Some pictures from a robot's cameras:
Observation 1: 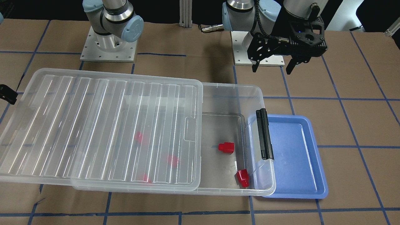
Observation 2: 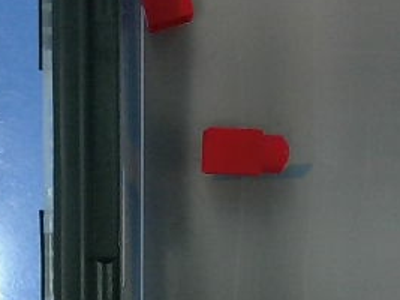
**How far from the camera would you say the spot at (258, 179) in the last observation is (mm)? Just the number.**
506

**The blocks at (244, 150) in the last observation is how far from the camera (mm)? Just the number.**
466

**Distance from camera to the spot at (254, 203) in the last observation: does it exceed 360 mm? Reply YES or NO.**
YES

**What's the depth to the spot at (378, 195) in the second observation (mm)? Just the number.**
513

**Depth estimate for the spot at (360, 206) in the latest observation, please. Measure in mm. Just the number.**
512

